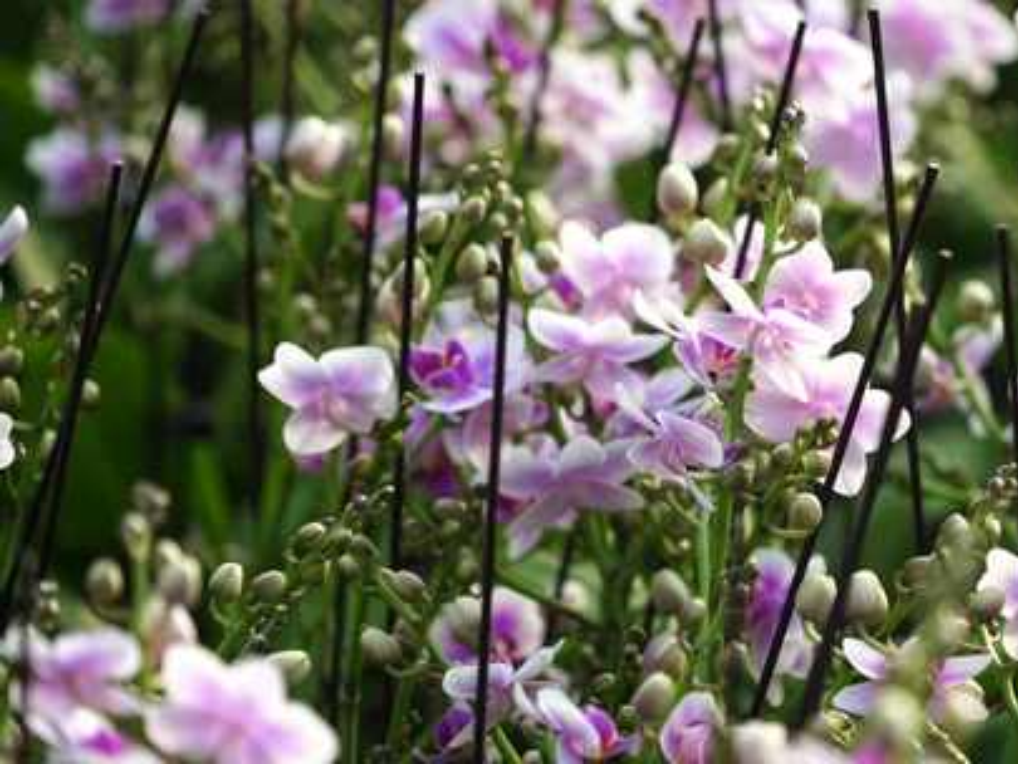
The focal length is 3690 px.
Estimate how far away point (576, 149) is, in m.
1.63
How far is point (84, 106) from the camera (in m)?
1.71
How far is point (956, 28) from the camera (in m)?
1.63
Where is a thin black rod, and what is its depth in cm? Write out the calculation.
Position in the image: (71, 408)
Opposite edges: (26, 730), (116, 162)
Apparent span = sqrt((116 - 26)**2 + (730 - 162)**2) = 575 px
True span ~ 18.7 cm
Depth = focal length * true span / apparent span = 3690 * 18.7 / 575 = 120.0 cm
